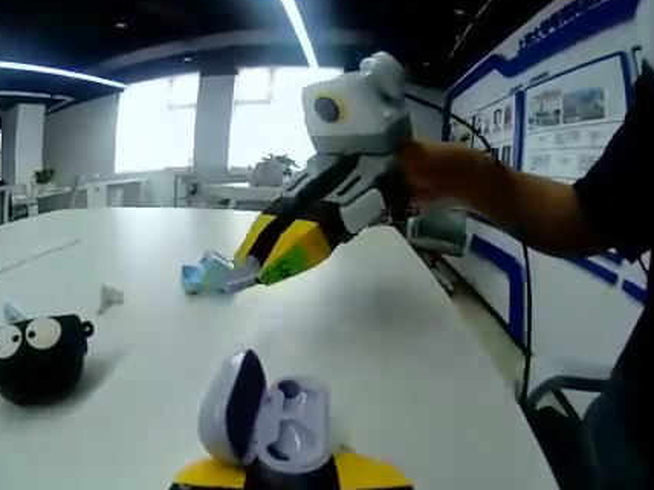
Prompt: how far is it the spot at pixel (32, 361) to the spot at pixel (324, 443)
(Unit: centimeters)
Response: approximately 14.5cm

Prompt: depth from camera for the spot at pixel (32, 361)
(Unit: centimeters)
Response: approximately 10.0cm

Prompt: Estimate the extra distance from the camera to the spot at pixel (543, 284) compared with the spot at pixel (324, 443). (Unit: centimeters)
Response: approximately 162.2cm

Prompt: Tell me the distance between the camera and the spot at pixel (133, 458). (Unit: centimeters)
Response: approximately 9.3cm

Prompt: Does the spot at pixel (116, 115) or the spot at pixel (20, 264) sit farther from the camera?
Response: the spot at pixel (116, 115)

